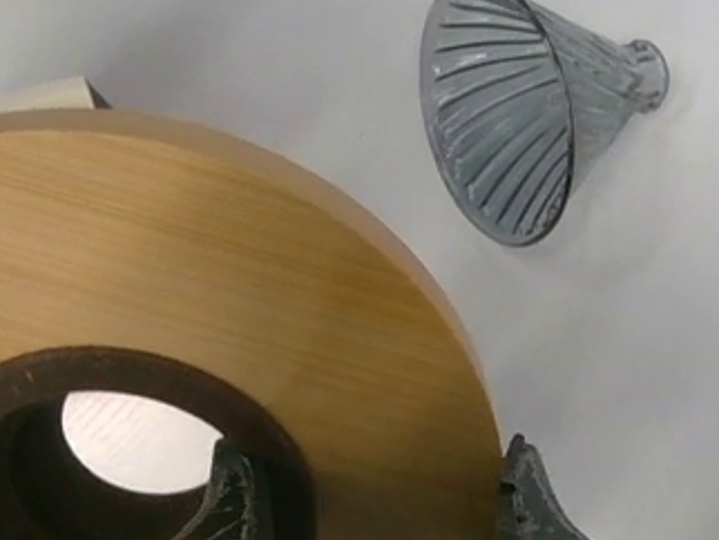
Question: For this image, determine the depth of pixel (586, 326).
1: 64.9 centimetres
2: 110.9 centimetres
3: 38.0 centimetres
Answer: 3

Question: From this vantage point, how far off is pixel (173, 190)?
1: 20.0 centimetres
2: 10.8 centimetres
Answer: 2

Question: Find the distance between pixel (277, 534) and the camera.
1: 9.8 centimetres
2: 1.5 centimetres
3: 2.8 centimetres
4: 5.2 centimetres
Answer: 1

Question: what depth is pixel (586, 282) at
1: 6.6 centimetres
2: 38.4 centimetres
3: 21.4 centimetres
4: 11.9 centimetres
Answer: 2

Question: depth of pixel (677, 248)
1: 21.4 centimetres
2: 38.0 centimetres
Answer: 2

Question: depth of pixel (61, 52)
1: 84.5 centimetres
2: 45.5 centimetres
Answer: 2

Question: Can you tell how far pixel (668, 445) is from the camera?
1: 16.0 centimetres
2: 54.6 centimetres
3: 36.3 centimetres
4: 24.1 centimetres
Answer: 3

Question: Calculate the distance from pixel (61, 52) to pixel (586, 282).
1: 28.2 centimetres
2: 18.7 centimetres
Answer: 1

